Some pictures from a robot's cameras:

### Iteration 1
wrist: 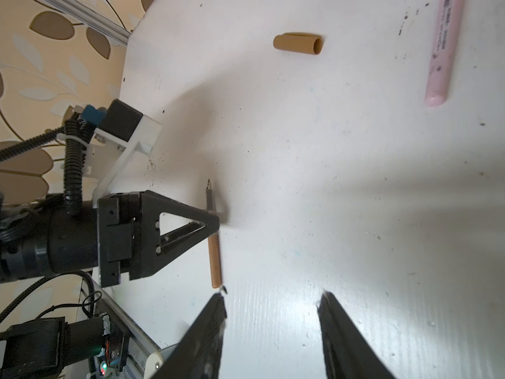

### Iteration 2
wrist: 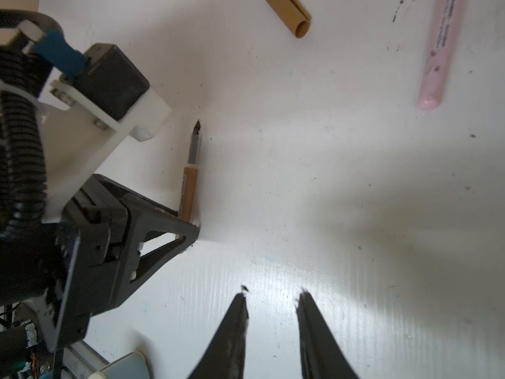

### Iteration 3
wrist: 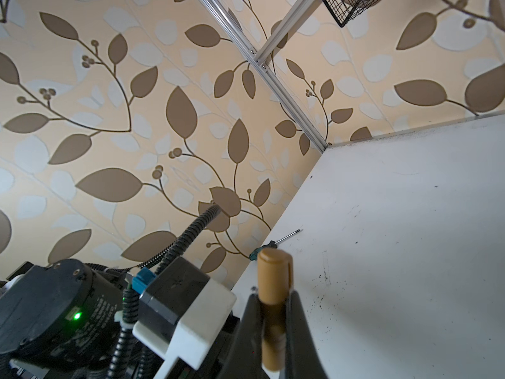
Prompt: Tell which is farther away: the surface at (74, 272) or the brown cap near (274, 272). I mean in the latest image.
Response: the surface at (74, 272)

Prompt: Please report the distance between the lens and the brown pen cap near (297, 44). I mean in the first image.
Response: approx. 19.6 centimeters

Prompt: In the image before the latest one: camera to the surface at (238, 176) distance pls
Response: approx. 18.6 centimeters

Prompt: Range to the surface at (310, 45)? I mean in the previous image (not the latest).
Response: approx. 15.5 centimeters

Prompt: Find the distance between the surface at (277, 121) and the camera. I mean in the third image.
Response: approx. 85.0 centimeters

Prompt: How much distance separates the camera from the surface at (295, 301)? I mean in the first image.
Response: approx. 17.8 centimeters

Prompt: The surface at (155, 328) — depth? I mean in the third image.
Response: approx. 12.6 centimeters

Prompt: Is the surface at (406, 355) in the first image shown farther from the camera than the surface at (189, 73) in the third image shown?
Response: nope

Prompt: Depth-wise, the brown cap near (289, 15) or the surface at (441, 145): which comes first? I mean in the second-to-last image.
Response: the surface at (441, 145)

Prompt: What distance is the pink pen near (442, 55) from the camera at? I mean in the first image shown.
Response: approx. 11.5 centimeters

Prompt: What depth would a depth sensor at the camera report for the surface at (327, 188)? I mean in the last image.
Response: approx. 66.5 centimeters

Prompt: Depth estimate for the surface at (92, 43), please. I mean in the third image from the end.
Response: approx. 71.9 centimeters

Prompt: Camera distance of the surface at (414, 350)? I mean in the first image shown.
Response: approx. 11.8 centimeters

